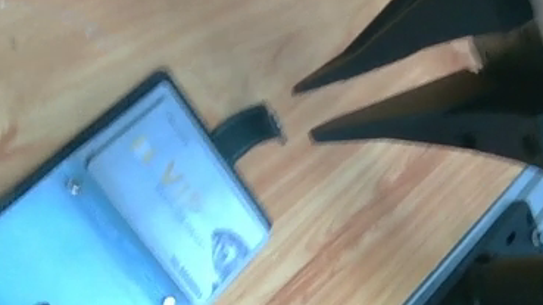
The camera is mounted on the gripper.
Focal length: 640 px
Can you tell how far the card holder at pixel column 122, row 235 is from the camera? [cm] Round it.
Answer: Roughly 29 cm.
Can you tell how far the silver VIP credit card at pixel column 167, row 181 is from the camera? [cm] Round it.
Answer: Roughly 30 cm.
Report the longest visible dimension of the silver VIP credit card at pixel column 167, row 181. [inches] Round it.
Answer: Roughly 3 in.
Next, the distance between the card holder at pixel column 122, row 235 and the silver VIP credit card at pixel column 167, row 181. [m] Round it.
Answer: Roughly 0.03 m.
